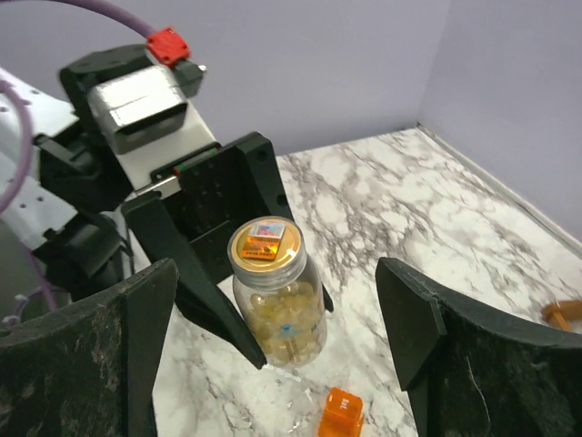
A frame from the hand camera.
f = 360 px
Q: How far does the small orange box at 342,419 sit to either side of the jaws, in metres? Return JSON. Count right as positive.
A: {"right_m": 0.062}
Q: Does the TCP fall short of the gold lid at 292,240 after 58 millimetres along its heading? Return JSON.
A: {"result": false}
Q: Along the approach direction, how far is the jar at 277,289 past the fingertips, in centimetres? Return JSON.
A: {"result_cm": 0.6}
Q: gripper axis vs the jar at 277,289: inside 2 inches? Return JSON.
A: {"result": true}
